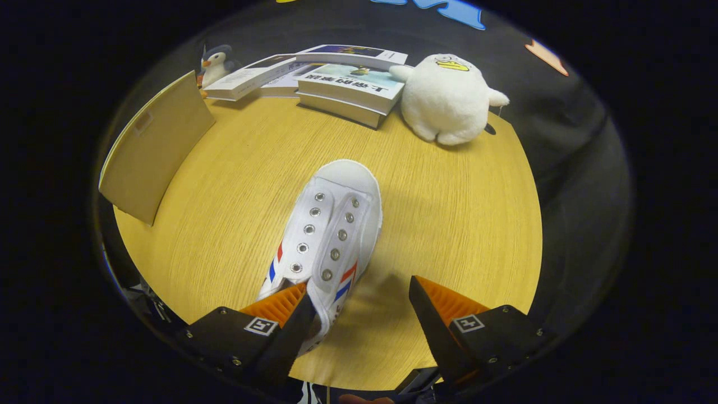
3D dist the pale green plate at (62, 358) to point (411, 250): not in view
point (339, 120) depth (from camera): 11 inches
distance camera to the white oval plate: not visible
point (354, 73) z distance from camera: 9 inches
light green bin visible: 0
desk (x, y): (449, 224)
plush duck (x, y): (446, 99)
